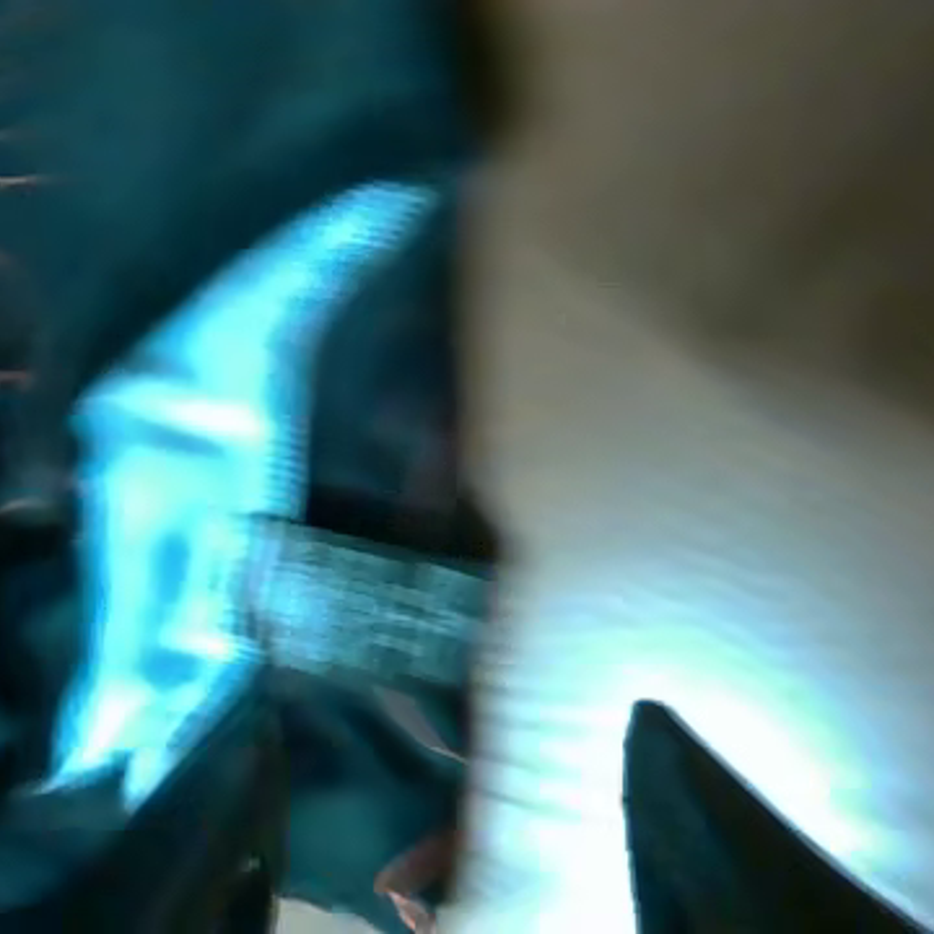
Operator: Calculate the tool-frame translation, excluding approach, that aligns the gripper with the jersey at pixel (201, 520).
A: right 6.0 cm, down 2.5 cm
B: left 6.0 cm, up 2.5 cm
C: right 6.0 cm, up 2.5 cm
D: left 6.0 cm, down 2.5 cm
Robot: D
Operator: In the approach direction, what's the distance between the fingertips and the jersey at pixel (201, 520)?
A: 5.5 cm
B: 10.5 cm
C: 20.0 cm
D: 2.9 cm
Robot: B
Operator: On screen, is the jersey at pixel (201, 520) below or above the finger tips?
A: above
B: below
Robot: A
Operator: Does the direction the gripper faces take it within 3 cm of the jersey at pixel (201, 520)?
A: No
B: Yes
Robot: A
